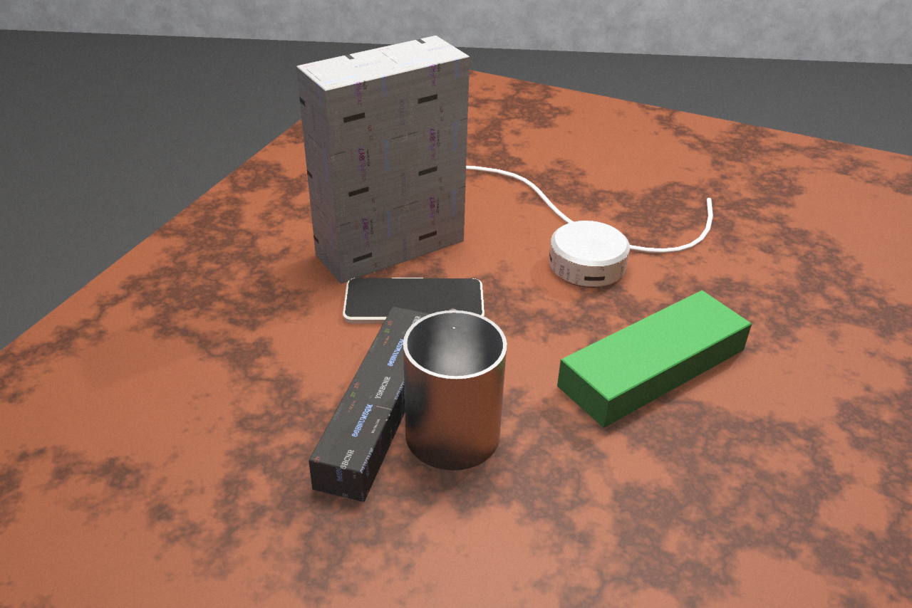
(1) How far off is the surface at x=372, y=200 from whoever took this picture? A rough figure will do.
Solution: 34 inches.
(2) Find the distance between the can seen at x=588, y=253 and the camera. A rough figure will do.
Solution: 35 inches.
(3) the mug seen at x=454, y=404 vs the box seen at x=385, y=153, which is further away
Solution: The box.
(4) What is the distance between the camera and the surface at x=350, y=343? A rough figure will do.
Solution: 33 inches.
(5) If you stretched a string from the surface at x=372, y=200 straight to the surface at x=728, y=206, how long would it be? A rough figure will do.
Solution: 18 inches.
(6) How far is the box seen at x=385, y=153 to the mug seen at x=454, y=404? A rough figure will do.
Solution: 12 inches.
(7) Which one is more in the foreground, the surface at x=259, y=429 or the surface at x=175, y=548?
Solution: The surface at x=175, y=548.
